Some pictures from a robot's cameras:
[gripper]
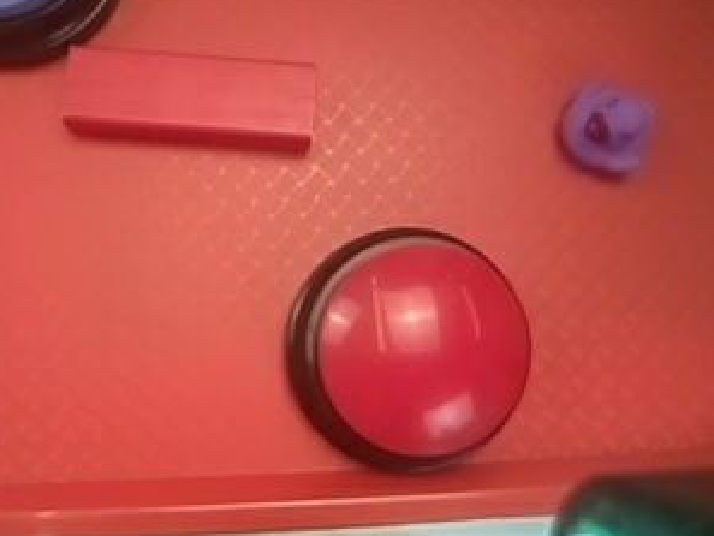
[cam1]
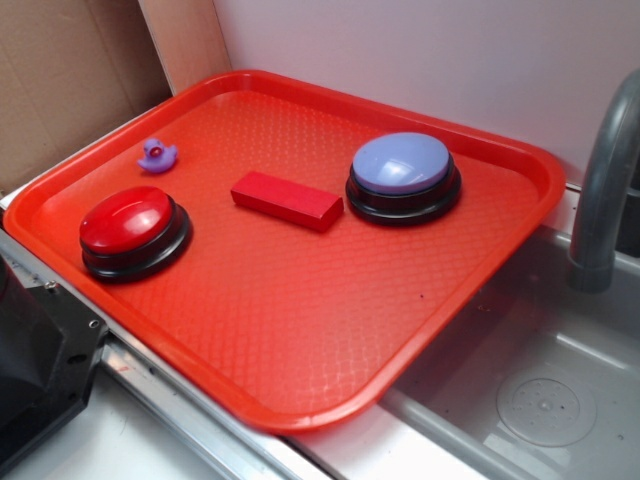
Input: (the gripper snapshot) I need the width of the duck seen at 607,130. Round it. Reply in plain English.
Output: About 3 cm across.
